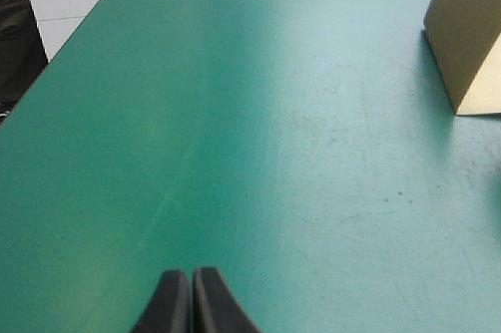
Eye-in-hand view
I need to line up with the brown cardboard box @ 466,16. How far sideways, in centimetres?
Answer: right: 24 centimetres
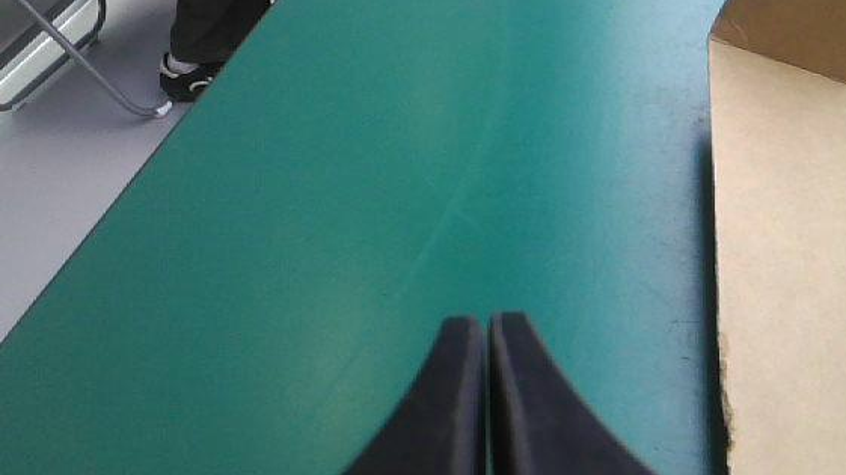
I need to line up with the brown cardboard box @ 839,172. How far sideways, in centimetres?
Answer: right: 18 centimetres
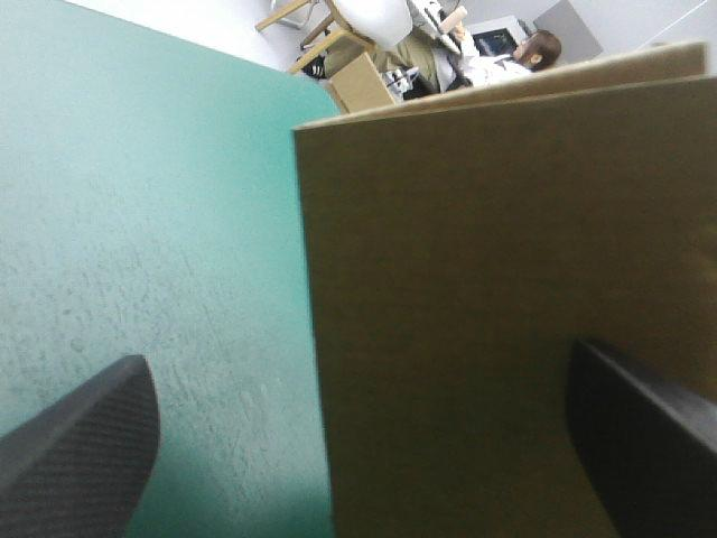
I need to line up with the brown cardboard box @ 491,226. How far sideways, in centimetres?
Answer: right: 3 centimetres
